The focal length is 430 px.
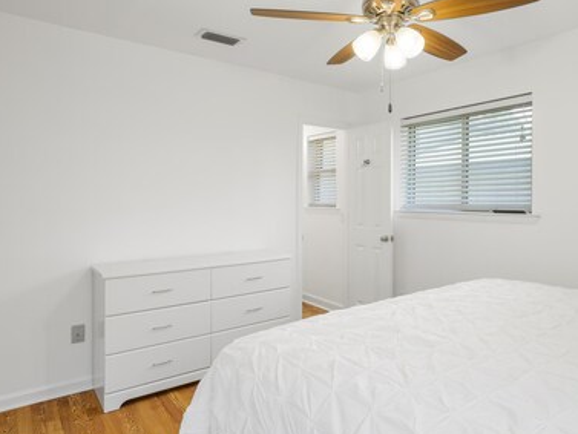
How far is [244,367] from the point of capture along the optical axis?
58.7 inches

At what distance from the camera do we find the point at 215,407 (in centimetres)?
155

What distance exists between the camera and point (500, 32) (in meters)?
2.55

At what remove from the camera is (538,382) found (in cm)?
112

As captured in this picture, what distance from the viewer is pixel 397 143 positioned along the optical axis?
3838mm

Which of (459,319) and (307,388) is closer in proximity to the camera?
(307,388)

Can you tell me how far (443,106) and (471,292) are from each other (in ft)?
5.81

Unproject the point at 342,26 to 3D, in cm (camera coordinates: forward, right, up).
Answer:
(256, 34, 118)

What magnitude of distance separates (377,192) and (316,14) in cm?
233

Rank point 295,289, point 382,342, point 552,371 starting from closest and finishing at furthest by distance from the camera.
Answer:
point 552,371, point 382,342, point 295,289

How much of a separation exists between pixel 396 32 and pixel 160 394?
8.40 ft

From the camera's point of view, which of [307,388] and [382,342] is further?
[382,342]

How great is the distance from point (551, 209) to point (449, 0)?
1.73 meters

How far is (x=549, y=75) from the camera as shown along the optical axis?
2583 millimetres

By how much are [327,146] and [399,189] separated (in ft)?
4.41

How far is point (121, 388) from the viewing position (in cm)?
275

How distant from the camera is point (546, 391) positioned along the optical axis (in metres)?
1.06

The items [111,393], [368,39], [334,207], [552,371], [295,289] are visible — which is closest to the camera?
[552,371]

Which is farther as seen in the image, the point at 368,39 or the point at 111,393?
the point at 111,393

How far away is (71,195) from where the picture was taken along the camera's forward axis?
2.98 metres

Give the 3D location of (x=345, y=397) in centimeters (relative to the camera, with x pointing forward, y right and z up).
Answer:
(115, 16, -48)

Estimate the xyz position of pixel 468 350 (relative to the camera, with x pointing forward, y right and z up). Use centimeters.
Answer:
(139, 61, -45)

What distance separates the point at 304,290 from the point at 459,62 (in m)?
3.04
